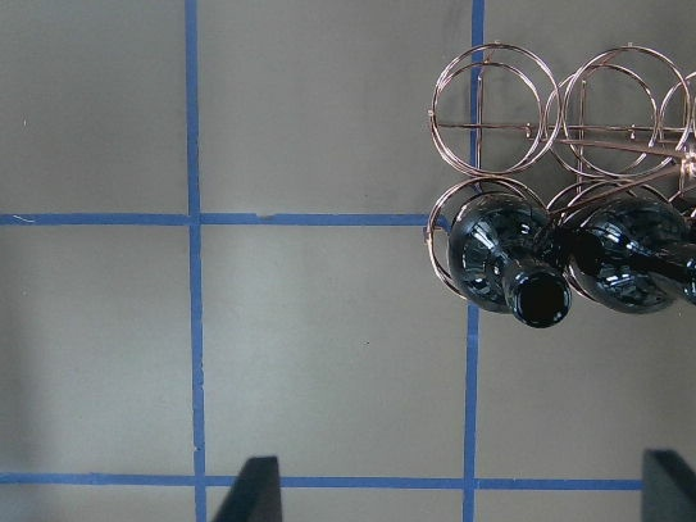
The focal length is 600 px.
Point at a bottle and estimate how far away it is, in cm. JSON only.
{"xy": [533, 284], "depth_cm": 26.6}
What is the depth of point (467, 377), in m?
0.53
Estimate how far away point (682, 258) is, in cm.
28.7
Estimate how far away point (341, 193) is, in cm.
51.4
